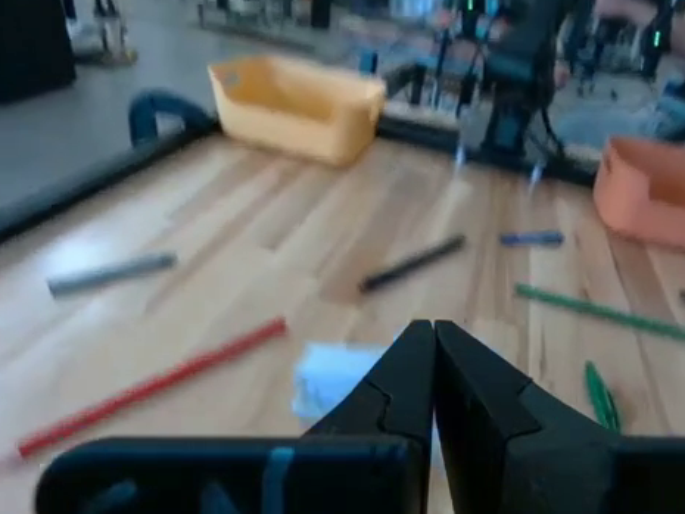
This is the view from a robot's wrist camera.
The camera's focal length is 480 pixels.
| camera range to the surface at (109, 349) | 31.6 centimeters. |
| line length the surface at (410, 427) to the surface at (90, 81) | 401.1 centimeters. |
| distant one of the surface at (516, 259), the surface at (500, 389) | The surface at (516, 259). |
